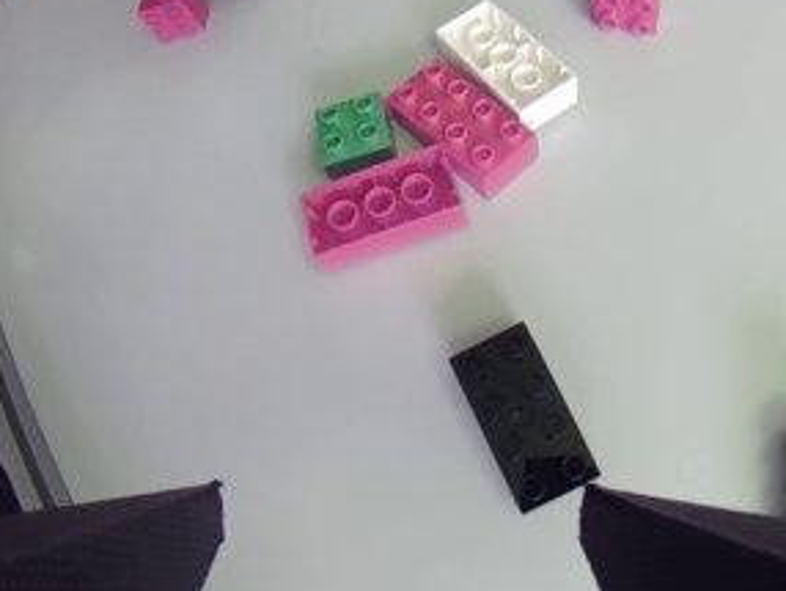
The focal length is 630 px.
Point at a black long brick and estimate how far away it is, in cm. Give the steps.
Location: (520, 410)
Edge pixels: (483, 340), (562, 497)
Size in the image = sqrt((562 - 483)^2 + (497 - 340)^2) = 176 px
Real size ≈ 6.4 cm
Distance = focal length * real size / size in the image = 630 * 6.4 / 176 = 22.9 cm
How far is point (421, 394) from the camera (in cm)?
24.8
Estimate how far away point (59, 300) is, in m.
0.305
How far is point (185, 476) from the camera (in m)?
0.263
